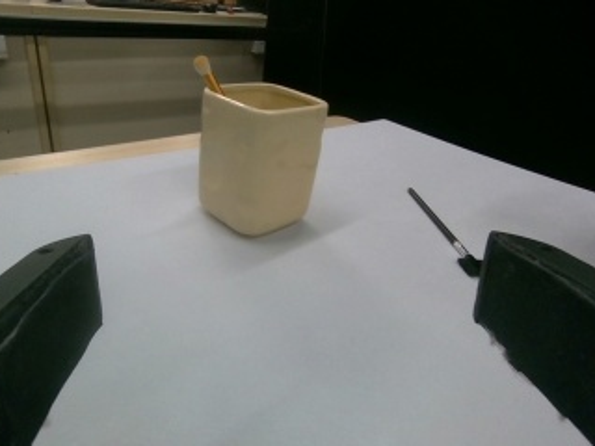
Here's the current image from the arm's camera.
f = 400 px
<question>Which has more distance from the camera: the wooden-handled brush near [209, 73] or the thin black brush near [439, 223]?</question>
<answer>the thin black brush</answer>
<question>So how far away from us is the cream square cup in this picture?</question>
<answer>30.0 cm</answer>
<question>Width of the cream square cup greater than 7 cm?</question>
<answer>yes</answer>
